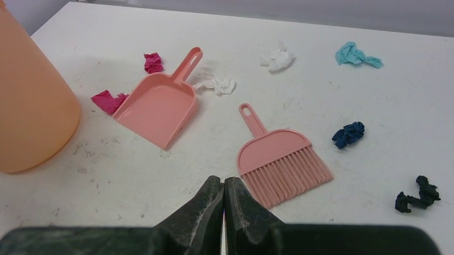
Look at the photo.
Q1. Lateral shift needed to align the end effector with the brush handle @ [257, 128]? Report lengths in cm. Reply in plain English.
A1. Best guess: 5.2 centimetres to the right.

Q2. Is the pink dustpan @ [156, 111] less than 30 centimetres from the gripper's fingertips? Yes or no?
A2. no

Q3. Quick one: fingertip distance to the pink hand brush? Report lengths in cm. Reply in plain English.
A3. About 27.3 centimetres straight-line.

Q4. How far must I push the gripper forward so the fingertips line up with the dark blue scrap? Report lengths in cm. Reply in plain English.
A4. The dark blue scrap is 20.0 centimetres ahead.

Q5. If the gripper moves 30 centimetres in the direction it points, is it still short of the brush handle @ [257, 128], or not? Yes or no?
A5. no

